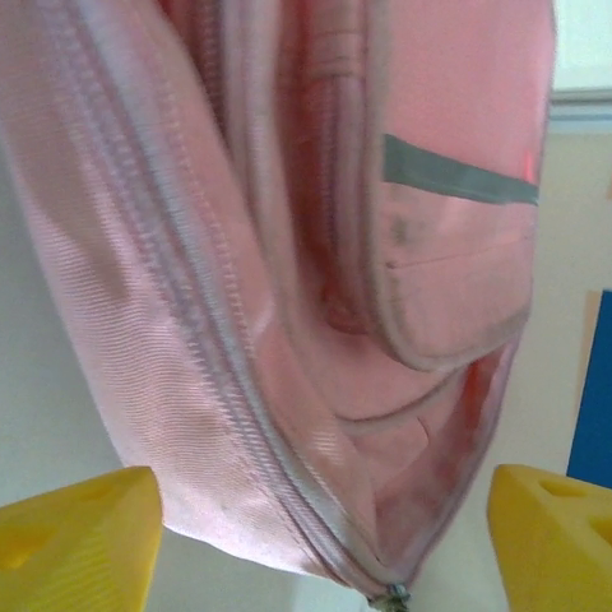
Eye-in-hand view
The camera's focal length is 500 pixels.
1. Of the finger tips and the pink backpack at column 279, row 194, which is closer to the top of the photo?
the pink backpack at column 279, row 194
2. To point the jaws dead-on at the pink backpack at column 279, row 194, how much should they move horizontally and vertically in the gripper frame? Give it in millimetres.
10 left and 46 up
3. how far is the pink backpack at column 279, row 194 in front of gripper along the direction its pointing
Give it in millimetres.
35
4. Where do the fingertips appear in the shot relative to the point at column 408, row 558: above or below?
above
